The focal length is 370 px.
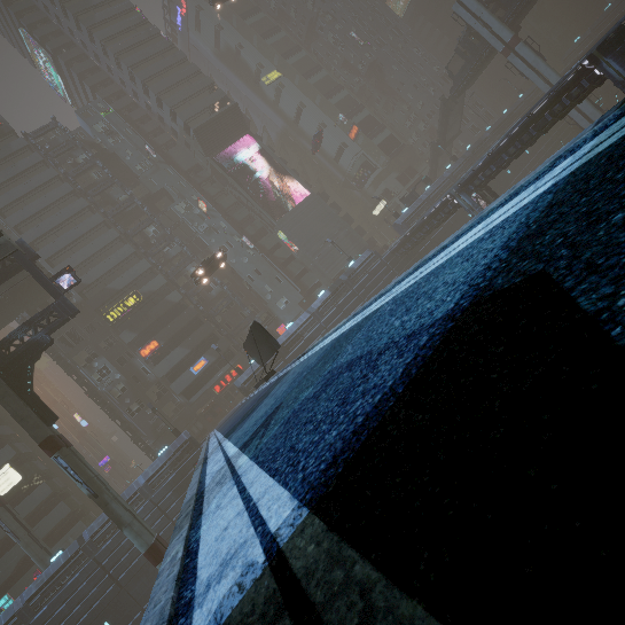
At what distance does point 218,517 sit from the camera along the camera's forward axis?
2844mm

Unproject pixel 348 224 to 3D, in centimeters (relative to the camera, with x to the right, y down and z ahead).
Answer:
(566, -1428, 5983)

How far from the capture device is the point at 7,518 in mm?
31527

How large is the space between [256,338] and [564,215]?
20.8 m

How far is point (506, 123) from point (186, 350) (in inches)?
2377

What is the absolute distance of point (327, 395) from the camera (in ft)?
10.7

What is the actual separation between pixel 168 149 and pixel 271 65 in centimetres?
3367

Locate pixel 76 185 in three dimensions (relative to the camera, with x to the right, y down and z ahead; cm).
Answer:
(-3335, -1796, 5045)

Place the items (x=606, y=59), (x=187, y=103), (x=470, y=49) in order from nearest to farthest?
1. (x=606, y=59)
2. (x=470, y=49)
3. (x=187, y=103)

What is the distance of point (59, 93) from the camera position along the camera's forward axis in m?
69.0

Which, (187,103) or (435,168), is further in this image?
(435,168)

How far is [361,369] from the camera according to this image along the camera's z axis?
2.96 metres

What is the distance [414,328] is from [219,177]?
2428 inches

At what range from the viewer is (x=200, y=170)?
59.8 m

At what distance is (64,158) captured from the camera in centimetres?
5237

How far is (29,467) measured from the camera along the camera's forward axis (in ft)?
131

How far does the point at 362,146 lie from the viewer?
7581cm

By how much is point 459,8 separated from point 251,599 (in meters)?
60.7

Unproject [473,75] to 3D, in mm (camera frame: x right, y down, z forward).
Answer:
(21508, -31933, 50782)

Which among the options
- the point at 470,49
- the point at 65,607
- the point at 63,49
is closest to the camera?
the point at 65,607

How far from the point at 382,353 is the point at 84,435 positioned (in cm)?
9031

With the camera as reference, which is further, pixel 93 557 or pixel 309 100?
pixel 309 100

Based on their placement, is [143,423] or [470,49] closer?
[143,423]
